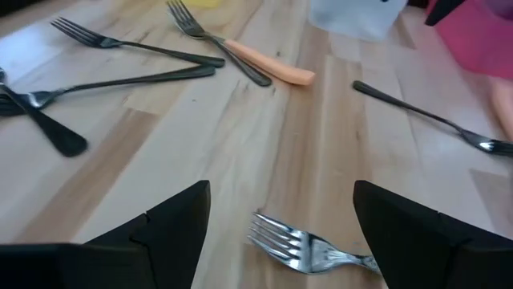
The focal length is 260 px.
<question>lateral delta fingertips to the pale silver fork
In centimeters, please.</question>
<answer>I'd say 1.4 cm right.</answer>
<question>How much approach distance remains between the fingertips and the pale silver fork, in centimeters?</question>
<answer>I'd say 2.7 cm.</answer>
